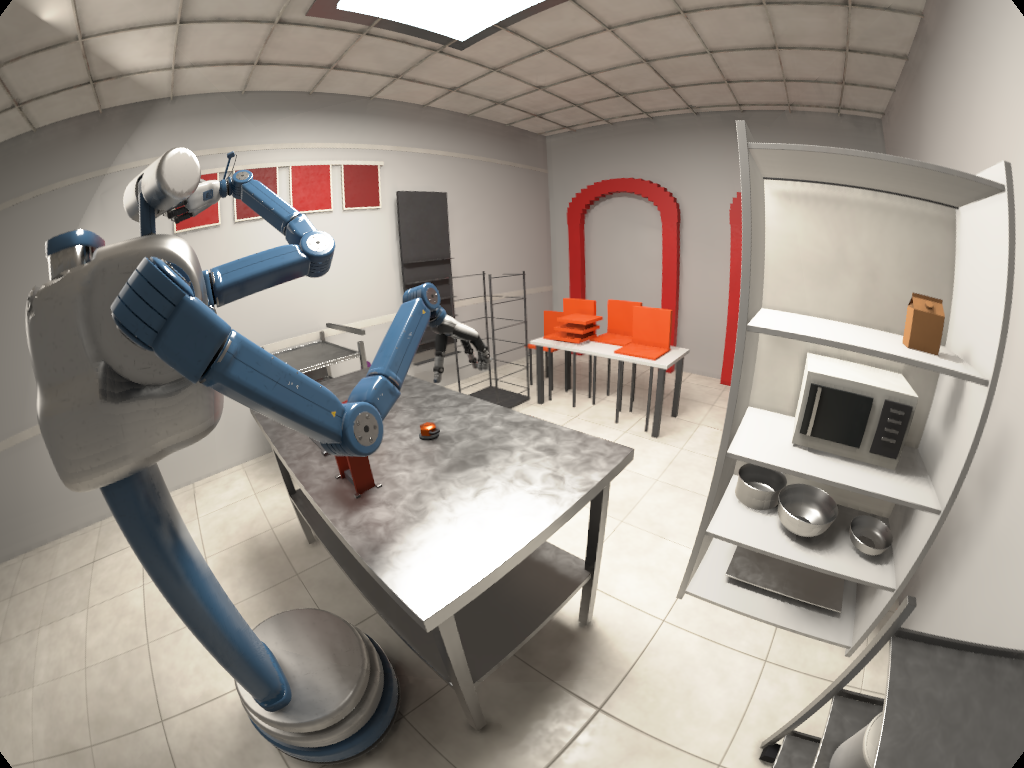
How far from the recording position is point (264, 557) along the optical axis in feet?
5.521

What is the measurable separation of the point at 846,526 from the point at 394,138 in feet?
14.384

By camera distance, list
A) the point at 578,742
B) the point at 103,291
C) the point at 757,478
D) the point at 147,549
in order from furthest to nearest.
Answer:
1. the point at 757,478
2. the point at 578,742
3. the point at 147,549
4. the point at 103,291

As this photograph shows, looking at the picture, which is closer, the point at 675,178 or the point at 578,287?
the point at 675,178

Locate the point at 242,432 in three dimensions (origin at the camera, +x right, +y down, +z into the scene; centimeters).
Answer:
(-225.7, 40.6, 261.2)

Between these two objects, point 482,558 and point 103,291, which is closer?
point 103,291

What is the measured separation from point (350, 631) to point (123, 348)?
112.4 cm

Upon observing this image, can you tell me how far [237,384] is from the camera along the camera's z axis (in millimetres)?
487

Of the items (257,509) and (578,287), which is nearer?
(257,509)

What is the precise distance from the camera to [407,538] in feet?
2.536

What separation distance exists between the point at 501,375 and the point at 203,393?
3975 mm

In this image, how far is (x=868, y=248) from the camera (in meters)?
0.921

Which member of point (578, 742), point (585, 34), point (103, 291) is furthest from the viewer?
point (585, 34)

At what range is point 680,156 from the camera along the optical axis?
3.488m

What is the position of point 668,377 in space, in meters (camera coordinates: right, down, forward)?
(1.813, -0.075, 4.151)

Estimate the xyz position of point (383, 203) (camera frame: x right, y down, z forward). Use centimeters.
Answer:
(-120.9, -169.8, 316.2)

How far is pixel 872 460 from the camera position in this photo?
89.4 centimetres

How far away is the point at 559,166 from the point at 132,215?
5.083 m

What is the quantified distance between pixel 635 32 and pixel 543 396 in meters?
3.241

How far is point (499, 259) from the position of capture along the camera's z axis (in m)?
4.430

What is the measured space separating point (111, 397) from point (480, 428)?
106.8cm

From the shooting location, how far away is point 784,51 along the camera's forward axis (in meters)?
1.482

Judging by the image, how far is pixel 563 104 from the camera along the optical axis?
10.934 feet
